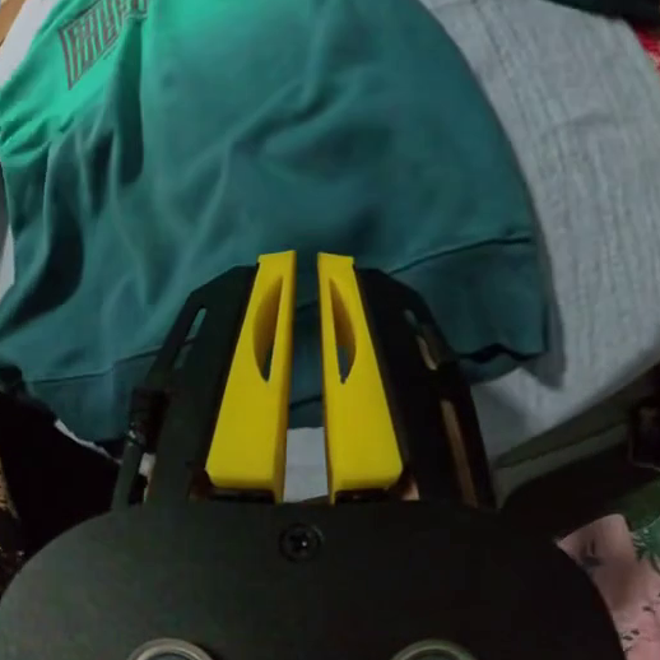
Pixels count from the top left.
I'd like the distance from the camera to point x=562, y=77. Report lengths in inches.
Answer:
6.7
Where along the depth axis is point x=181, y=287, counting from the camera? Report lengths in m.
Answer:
0.253
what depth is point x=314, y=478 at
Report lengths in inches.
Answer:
9.4
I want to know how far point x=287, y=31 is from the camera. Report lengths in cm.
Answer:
22.1
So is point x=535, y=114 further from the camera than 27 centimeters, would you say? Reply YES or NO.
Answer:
NO.
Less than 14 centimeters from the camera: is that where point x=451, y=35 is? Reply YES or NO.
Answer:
NO.
